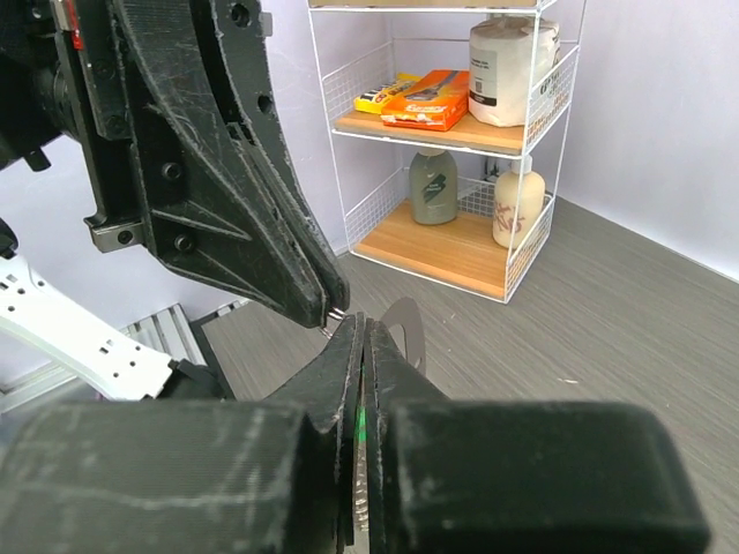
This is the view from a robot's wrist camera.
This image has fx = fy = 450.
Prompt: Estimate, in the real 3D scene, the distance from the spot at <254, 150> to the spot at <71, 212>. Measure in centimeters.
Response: 59.6

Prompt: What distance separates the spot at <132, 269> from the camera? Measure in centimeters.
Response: 71.6

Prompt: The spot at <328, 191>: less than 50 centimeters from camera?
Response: No.

